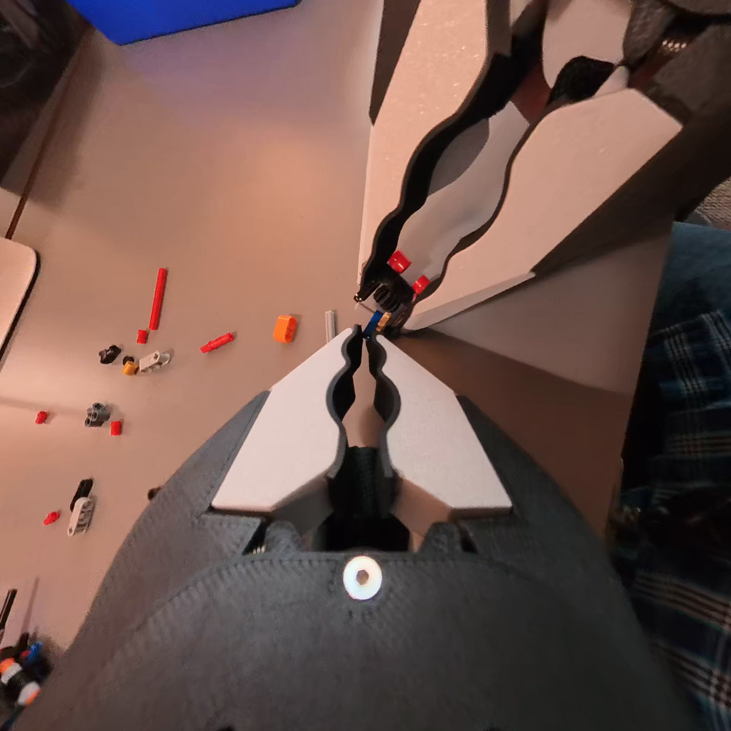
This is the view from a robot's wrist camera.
The spot at pixel <634, 147> sits 3 inches from the camera.
The distance from the camera to the spot at pixel <177, 432> is 8 inches.
The distance from the camera to the spot at pixel <194, 55> is 11 inches.
From the lens, the spot at pixel <391, 105> is about 4 inches away.
Out of the spot at pixel <108, 419> and the spot at pixel <37, 224>, the one further from the camera is the spot at pixel <37, 224>.
